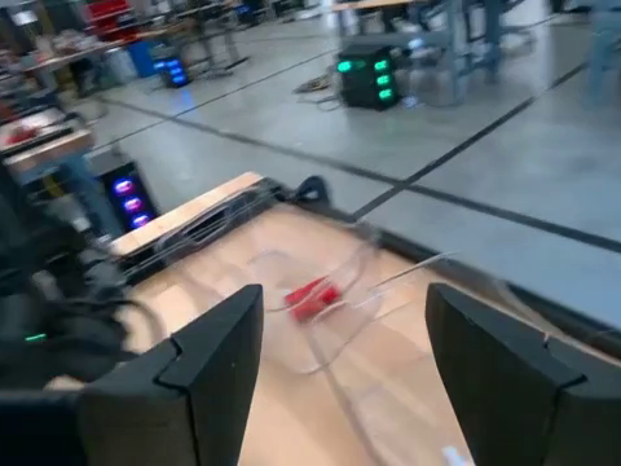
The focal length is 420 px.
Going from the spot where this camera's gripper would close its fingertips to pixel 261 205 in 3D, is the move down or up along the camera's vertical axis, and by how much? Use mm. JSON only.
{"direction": "up", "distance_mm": 69}

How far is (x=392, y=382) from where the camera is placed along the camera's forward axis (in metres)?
0.414

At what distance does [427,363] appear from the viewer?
423mm

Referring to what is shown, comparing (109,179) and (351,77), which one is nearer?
(109,179)

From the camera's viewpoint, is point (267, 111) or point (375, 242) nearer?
point (375, 242)

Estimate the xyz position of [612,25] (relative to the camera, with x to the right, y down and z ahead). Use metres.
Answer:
(1.839, -1.263, 2.522)

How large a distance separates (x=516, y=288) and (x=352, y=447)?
0.243 metres

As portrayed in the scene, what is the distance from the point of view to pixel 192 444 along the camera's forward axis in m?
0.061

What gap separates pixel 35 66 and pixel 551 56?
570.5cm

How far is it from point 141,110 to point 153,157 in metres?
1.892

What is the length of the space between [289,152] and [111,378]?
336.3 cm

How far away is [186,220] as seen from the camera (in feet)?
2.623

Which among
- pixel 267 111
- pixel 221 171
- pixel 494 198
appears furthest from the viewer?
pixel 267 111

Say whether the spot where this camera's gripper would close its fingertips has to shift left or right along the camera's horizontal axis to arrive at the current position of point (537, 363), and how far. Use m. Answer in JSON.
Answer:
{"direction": "right", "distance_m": 0.024}

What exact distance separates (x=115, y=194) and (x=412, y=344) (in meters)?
2.304

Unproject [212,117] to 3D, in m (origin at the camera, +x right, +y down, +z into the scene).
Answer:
(-1.106, -1.316, 4.754)

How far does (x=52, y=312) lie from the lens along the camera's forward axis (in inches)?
13.75

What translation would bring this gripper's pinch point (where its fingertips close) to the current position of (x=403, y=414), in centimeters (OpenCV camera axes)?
(7.4, 14.8, 27.5)

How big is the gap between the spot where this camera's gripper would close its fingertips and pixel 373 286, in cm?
43.5

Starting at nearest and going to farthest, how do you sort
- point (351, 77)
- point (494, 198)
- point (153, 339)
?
point (153, 339), point (494, 198), point (351, 77)

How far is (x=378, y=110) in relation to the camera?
3.650 m

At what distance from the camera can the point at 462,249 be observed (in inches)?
74.88

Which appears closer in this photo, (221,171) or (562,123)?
(562,123)

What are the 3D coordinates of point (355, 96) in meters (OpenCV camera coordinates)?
(0.402, -1.225, 3.754)

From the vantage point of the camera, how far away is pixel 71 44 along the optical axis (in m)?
5.272

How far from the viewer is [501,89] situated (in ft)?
11.200

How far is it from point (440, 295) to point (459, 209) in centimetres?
221.2
